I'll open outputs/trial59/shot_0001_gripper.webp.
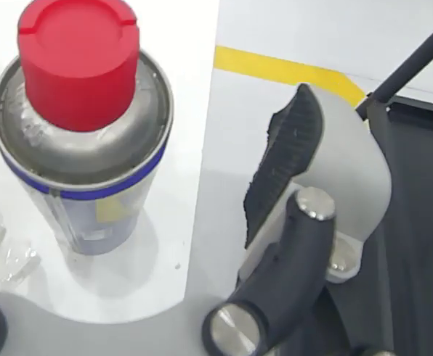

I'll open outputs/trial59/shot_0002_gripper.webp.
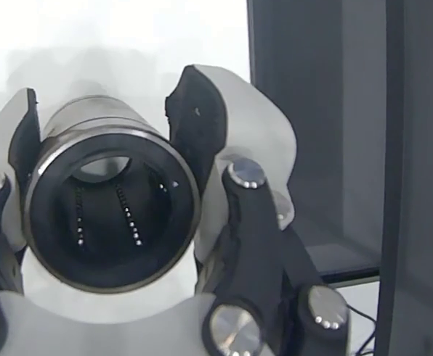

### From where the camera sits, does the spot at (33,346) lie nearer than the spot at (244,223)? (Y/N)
Y

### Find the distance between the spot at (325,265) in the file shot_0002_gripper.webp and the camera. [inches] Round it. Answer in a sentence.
The depth of the spot at (325,265) in the file shot_0002_gripper.webp is 40 in.

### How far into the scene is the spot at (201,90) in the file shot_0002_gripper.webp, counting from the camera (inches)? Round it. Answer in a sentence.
The depth of the spot at (201,90) in the file shot_0002_gripper.webp is 4 in.

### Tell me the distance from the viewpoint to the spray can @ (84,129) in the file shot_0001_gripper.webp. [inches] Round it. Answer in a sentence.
Along the camera's viewing axis, the spray can @ (84,129) in the file shot_0001_gripper.webp is 4 in out.

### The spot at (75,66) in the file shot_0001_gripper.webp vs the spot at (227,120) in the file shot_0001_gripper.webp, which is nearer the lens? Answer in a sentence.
When the spot at (75,66) in the file shot_0001_gripper.webp and the spot at (227,120) in the file shot_0001_gripper.webp are compared by distance to the camera, the closer is the spot at (75,66) in the file shot_0001_gripper.webp.

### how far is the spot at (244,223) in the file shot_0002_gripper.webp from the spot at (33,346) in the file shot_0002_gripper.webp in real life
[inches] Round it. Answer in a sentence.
Taking depth into account, the spot at (33,346) in the file shot_0002_gripper.webp and the spot at (244,223) in the file shot_0002_gripper.webp are 2 in apart.

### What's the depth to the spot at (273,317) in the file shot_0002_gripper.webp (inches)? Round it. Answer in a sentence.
The distance between the lens and the spot at (273,317) in the file shot_0002_gripper.webp is 3 in.

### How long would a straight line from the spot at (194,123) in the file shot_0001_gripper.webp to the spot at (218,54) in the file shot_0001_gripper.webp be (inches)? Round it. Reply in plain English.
Straight-line distance, the spot at (194,123) in the file shot_0001_gripper.webp to the spot at (218,54) in the file shot_0001_gripper.webp: 37 in.

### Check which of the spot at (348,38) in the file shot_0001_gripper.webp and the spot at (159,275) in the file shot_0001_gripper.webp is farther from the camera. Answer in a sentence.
Between the spot at (159,275) in the file shot_0001_gripper.webp and the spot at (348,38) in the file shot_0001_gripper.webp, the one that lies farther from the camera is the spot at (348,38) in the file shot_0001_gripper.webp.

